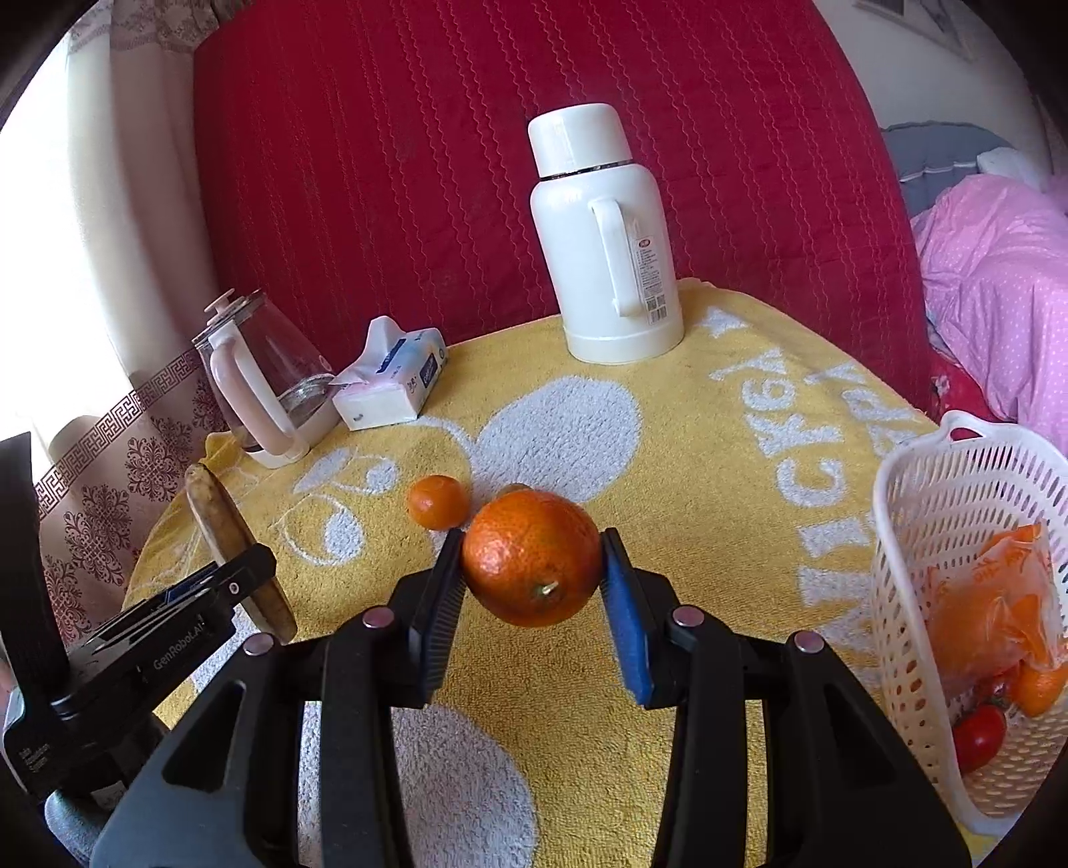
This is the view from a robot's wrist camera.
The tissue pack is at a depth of 16 inches.
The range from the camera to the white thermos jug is 11 inches.
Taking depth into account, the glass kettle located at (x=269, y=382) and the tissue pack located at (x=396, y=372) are 6 inches apart.
